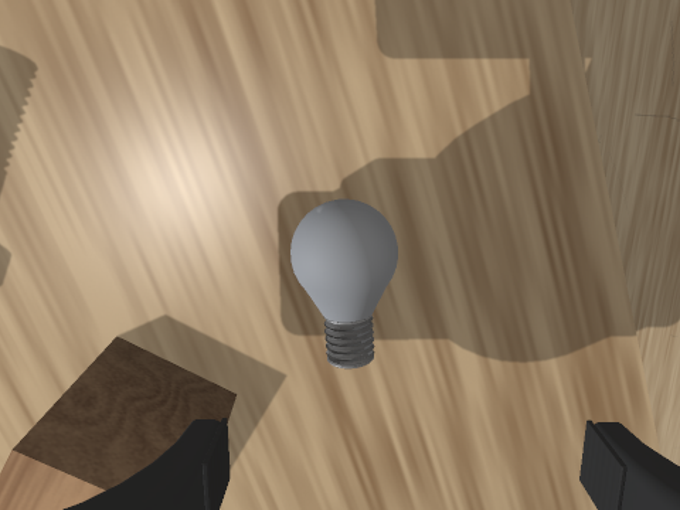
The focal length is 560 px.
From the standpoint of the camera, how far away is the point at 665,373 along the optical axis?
180 mm

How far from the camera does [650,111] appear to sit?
0.158 metres

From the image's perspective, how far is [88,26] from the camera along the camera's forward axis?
14.9cm

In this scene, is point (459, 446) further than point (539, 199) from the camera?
Yes

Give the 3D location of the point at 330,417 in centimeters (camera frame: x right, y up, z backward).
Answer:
(-0.3, -5.2, -18.0)

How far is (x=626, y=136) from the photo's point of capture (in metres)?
0.160

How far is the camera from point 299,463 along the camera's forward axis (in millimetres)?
184

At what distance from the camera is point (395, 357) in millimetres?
175

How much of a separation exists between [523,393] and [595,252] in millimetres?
50

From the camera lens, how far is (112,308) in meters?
0.169

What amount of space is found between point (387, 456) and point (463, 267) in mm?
69

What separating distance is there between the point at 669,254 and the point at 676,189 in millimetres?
20

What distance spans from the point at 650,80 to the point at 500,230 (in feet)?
0.194

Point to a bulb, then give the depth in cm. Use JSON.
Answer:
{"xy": [344, 274], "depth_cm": 13.7}

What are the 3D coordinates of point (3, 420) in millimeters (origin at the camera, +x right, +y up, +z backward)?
(-106, -52, -178)

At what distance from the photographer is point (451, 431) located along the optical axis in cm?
18.2

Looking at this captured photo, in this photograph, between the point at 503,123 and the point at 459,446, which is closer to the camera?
the point at 503,123
